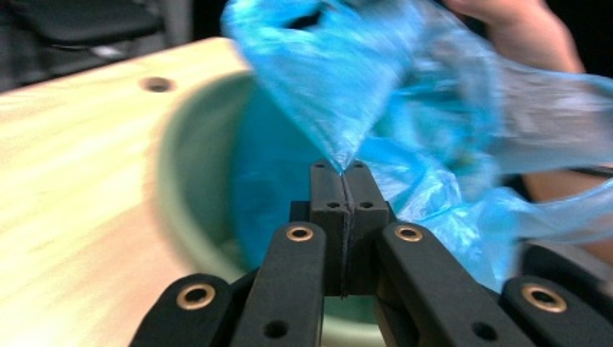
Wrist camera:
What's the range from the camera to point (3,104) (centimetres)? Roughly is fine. 41 centimetres, roughly.
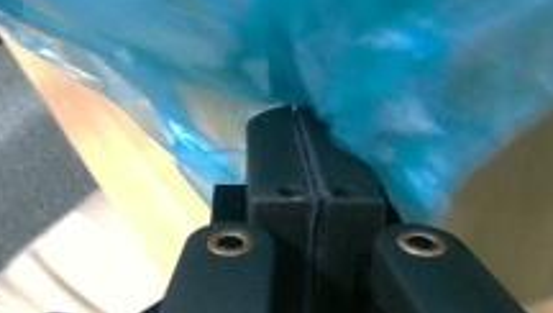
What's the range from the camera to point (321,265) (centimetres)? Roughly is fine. 8 centimetres, roughly.
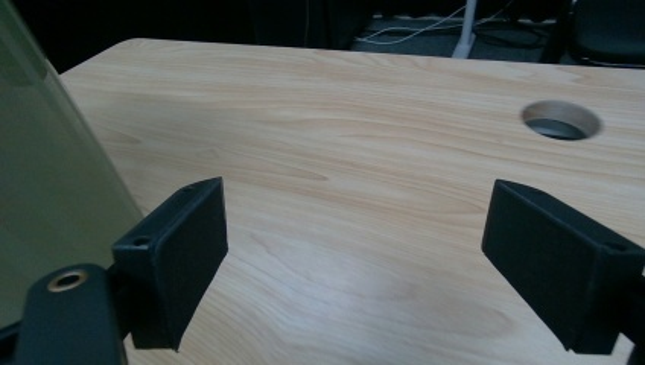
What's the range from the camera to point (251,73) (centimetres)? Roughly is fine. 35 centimetres, roughly.
